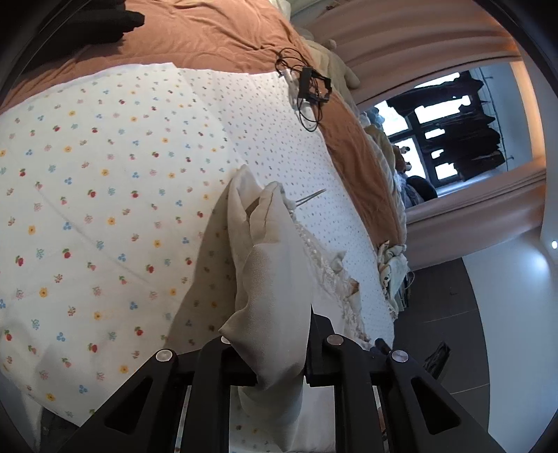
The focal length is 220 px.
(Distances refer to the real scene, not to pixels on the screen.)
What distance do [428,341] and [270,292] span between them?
1975mm

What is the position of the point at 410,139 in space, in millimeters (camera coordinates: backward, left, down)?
(-1979, -1546, -1221)

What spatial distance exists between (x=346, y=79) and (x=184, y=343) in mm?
1637

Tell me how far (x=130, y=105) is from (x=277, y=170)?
0.29 metres

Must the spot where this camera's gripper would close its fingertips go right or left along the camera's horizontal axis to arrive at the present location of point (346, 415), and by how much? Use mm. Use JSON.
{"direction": "right", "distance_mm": 18}

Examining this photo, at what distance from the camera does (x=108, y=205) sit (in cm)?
13.4

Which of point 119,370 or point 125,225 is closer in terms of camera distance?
point 119,370

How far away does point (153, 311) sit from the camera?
148 mm

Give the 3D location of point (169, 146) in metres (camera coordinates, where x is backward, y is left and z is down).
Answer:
(-0.199, 0.123, -0.107)

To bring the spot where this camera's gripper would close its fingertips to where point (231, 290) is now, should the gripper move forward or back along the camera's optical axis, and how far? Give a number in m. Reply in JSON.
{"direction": "forward", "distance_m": 0.096}

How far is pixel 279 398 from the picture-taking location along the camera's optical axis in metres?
0.08

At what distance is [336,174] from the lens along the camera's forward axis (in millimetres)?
728

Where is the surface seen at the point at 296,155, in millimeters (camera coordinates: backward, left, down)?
(-509, -43, -218)

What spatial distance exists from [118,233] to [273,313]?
5.76 inches

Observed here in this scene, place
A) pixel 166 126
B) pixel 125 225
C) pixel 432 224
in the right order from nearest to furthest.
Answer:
pixel 125 225 < pixel 166 126 < pixel 432 224

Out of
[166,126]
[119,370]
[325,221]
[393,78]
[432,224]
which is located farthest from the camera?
[432,224]

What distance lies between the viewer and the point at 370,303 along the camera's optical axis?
660 mm

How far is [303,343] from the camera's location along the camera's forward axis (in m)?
0.08

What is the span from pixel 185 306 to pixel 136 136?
17.9cm

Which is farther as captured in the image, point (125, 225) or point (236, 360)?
point (125, 225)

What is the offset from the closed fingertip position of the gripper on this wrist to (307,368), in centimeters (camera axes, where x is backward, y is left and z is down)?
(6.1, -1.1, 1.2)

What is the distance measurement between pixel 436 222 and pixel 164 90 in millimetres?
1982

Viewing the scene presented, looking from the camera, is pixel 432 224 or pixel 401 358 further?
pixel 432 224

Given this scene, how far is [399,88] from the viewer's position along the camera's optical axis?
1.01 m

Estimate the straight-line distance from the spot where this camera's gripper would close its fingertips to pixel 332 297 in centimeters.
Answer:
30.5

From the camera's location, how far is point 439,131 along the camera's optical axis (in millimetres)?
1636

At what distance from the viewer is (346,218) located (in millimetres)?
678
